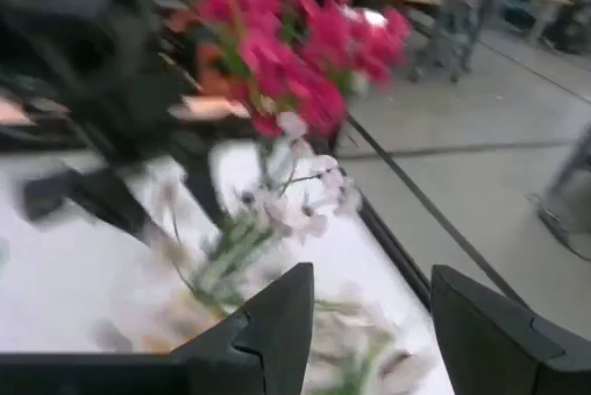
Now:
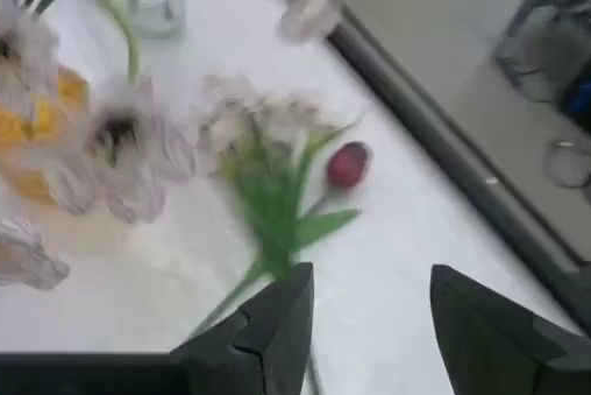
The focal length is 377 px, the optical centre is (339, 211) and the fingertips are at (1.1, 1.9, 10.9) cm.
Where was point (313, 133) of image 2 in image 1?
[371, 340]
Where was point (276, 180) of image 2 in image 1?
[343, 379]
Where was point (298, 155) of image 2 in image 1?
[359, 361]
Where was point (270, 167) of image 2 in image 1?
[340, 371]
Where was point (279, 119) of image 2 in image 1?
[348, 331]
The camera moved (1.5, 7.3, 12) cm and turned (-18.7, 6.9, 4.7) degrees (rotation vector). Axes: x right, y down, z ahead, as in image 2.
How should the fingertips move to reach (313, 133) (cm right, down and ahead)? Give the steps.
Match in image 1: (371, 340)
Lens distortion: small
Without the rotation = (371, 340) rotated by (18.7, -6.9, -4.7) degrees = (330, 211)
Shift in y = 211 - 133 = 78 px
Pixels from centre = 211 - 211 = 0 px
Depth = (focal length * move down - pixels from centre * move ahead) / shift = (377 * 7.3 - 0 * 12) / 78 = (2752.1 - 0) / 78 = 2752.1 / 78 = 35.3 cm
Right of the camera = (x - centre x) * depth / focal length = (313 - 339) * 35.3 / 377 = -2.4 cm
Down from the camera = (y - centre y) * depth / focal length = (133 - 211) * 35.3 / 377 = -7.3 cm
From the fingertips = (right, down, depth) - fingertips = (-2.4, -7.3, 35.3) - (1.1, 1.9, 10.9) = (-3.5, -9.2, 24.4) cm
Is that point where the fingertips would close? no
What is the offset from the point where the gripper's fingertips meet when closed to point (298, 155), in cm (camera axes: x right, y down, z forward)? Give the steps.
Match in image 1: (359, 361)
Lens distortion: small
Without the rotation = (359, 361) rotated by (18.7, -6.9, -4.7) degrees = (320, 231)
Shift in y = 231 - 155 = 76 px
Pixels from centre = 231 - 211 = 20 px
Depth = (focal length * move down - pixels from centre * move ahead) / shift = (377 * 7.3 - 20 * 12) / 76 = (2752.1 - 240) / 76 = 2512.1 / 76 = 33.1 cm
Right of the camera = (x - centre x) * depth / focal length = (298 - 339) * 33.1 / 377 = -3.6 cm
Down from the camera = (y - centre y) * depth / focal length = (155 - 211) * 33.1 / 377 = -4.9 cm
From the fingertips = (right, down, depth) - fingertips = (-3.6, -4.9, 33.1) - (1.1, 1.9, 10.9) = (-4.7, -6.8, 22.2) cm
Is that point where the fingertips would close? no
